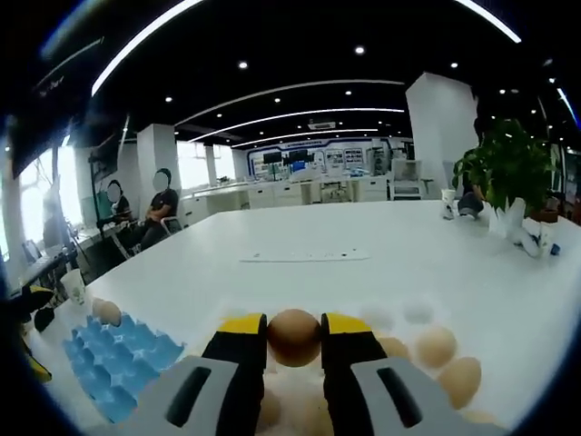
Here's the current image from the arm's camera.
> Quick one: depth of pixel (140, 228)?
1.75 metres
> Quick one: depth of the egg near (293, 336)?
0.09 metres
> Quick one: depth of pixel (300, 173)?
2.89 metres
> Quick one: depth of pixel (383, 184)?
2.41 metres
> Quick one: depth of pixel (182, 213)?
3.23 metres
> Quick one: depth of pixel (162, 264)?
0.45 metres
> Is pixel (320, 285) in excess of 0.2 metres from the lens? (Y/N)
Y
